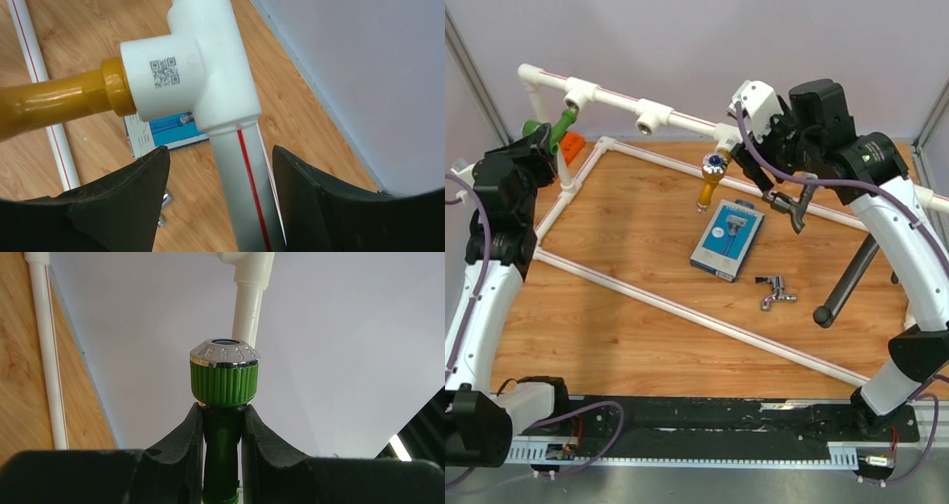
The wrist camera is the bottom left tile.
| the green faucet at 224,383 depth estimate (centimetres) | 11.0 |
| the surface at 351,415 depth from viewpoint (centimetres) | 66.9 |
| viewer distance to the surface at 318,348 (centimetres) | 53.7 |
